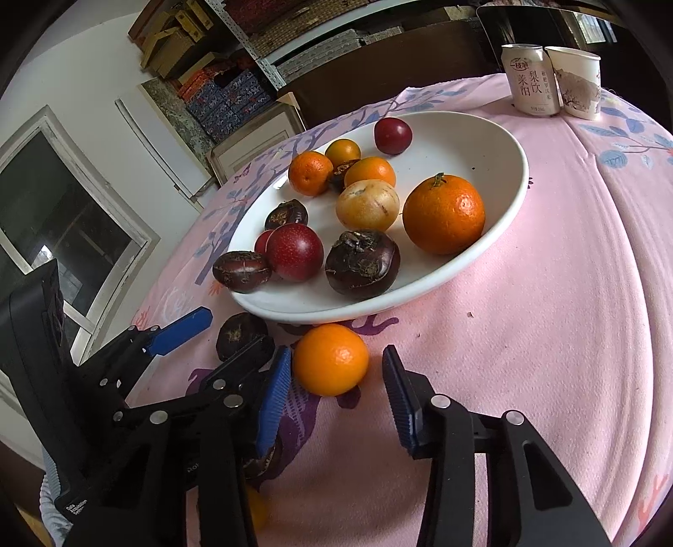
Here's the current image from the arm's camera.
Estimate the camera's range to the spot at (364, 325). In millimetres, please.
148 mm
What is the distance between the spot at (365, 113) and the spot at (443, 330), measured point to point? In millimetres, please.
417 mm
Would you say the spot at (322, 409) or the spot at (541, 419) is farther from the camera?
the spot at (322, 409)
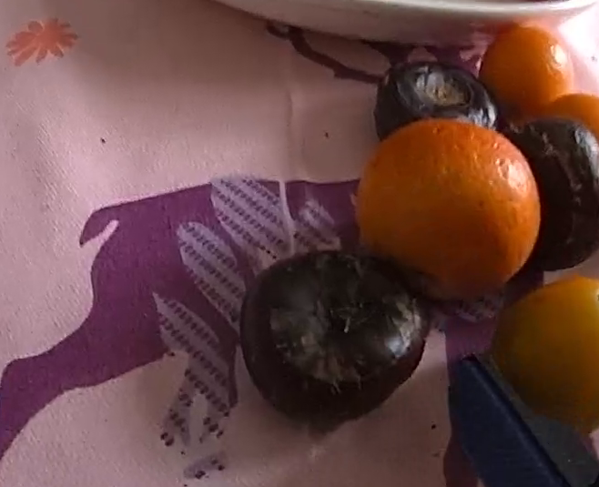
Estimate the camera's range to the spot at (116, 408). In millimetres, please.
127 mm
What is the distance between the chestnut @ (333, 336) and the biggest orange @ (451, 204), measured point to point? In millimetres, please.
38 mm
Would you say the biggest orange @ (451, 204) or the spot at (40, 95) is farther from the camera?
the spot at (40, 95)
